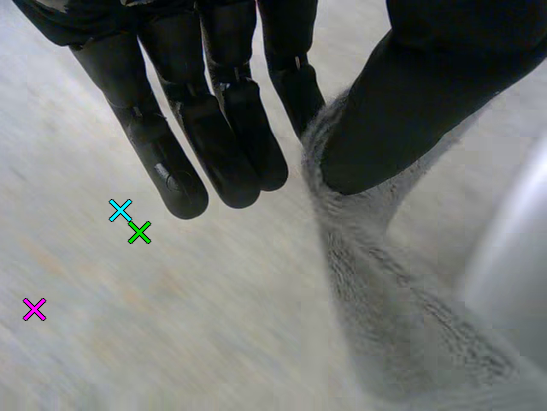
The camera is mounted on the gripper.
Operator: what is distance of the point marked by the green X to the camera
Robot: Looks like 577 mm.
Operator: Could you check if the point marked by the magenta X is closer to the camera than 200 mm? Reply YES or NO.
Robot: NO.
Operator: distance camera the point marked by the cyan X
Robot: 585 mm or so.
